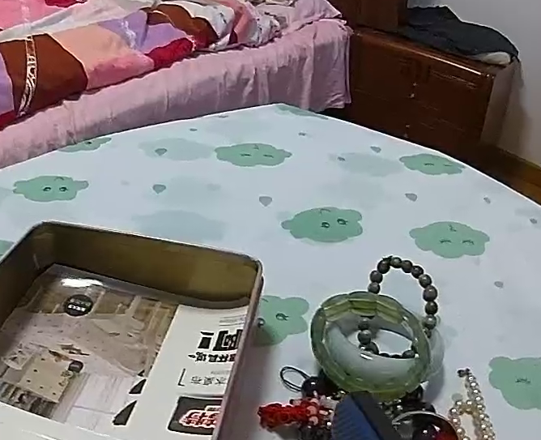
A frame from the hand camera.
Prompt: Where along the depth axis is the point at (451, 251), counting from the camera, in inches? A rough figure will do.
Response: About 15 inches

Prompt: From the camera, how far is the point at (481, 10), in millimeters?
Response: About 1671 millimeters

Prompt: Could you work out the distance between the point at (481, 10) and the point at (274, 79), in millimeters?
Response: About 950 millimeters

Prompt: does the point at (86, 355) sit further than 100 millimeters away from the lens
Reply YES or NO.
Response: YES

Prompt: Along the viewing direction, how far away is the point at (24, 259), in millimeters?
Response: About 283 millimeters

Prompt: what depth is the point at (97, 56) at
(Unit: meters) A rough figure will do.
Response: About 1.04 meters

